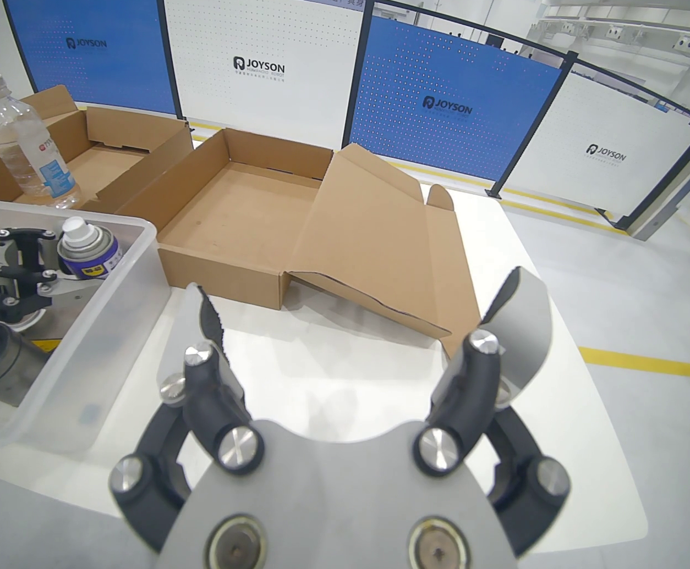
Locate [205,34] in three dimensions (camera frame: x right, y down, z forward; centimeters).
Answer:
(-100.2, -179.5, 167.9)

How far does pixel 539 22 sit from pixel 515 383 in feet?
11.359

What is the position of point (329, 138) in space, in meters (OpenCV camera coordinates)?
(-0.131, -1.245, 2.174)

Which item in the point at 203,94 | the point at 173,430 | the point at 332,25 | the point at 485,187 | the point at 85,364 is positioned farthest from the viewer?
the point at 485,187

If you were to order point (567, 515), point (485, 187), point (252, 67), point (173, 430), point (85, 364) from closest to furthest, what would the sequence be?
point (173, 430), point (85, 364), point (567, 515), point (252, 67), point (485, 187)

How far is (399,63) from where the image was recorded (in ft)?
5.653

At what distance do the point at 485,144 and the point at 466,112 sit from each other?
0.315 meters

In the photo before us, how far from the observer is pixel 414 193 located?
501 millimetres

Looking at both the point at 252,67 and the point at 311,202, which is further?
the point at 252,67

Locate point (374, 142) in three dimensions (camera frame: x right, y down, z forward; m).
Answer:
(0.252, -1.198, 2.153)

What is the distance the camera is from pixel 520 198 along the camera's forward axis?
2.311m

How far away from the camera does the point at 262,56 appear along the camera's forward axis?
5.799 feet

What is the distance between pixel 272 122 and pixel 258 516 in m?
2.568

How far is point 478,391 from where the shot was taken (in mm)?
72

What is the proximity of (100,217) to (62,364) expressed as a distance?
0.141m

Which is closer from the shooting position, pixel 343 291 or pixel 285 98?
pixel 343 291

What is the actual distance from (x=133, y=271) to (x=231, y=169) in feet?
1.121

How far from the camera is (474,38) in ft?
5.397

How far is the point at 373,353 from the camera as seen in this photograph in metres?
0.305

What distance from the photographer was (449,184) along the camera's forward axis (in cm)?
222.7

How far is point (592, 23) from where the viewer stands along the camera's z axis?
191.2 cm

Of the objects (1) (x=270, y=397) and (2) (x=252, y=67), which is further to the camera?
(2) (x=252, y=67)

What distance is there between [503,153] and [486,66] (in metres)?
0.675
